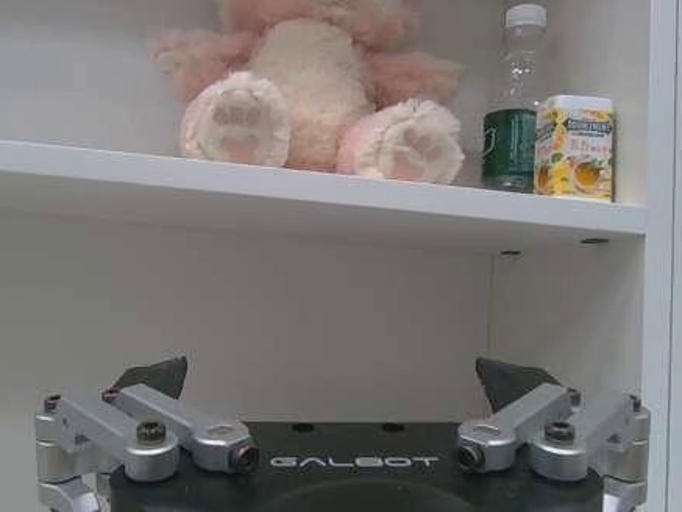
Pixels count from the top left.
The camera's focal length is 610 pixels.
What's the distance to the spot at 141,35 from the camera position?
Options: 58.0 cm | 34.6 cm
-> 58.0 cm
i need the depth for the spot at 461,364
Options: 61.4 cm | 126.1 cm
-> 61.4 cm
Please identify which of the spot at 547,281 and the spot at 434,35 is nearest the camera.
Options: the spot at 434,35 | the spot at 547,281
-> the spot at 547,281
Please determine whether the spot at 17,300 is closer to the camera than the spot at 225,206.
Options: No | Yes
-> No
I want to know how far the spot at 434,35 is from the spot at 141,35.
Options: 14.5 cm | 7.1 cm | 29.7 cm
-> 29.7 cm
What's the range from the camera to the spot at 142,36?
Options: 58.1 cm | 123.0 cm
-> 58.1 cm
